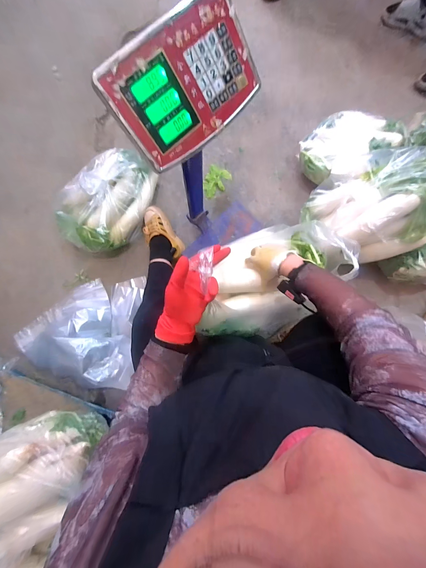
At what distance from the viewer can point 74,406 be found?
710 mm

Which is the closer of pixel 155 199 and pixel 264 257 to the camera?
pixel 264 257

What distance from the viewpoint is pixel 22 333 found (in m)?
0.859

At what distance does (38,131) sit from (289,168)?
1.105 metres

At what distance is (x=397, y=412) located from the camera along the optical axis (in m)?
0.224

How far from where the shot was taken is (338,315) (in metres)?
0.436

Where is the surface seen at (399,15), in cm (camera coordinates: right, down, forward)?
(83.5, -120.2, 104.1)

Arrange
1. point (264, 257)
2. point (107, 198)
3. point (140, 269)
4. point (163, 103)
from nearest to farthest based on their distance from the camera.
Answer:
point (163, 103)
point (264, 257)
point (107, 198)
point (140, 269)

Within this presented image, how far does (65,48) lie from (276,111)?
0.999 meters

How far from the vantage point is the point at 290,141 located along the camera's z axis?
1.030 metres

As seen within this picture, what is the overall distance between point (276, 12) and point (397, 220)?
46.76 inches

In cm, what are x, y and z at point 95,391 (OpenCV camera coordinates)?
(-44.0, 40.2, 86.7)

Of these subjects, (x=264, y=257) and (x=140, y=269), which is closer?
(x=264, y=257)

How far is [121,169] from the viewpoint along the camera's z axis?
83.6 centimetres

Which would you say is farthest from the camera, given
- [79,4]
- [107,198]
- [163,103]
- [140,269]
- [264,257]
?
[79,4]

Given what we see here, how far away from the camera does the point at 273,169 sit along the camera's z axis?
3.303 feet

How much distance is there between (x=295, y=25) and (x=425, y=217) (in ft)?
3.659

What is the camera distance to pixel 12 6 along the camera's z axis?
1.108 meters

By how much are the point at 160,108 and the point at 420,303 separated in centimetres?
108.9

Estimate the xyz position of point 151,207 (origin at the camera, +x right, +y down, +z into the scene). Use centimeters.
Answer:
(-24.1, -30.1, 91.5)

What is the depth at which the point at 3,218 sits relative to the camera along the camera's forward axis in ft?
3.144

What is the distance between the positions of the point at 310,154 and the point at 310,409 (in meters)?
0.865
